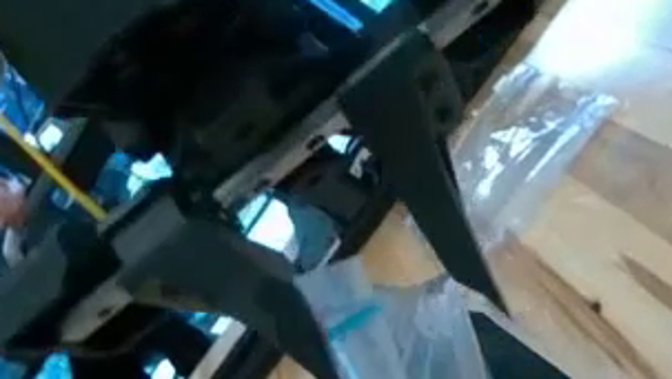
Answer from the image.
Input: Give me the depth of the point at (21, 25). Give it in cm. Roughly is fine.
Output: 15 centimeters
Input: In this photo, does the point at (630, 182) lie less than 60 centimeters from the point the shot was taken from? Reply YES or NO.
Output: YES
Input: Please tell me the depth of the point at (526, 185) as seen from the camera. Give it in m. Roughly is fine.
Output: 0.50 meters
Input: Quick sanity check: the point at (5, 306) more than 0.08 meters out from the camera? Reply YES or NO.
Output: YES
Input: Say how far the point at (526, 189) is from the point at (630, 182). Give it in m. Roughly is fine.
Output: 0.09 meters
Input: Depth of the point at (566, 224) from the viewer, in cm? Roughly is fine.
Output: 44 centimeters
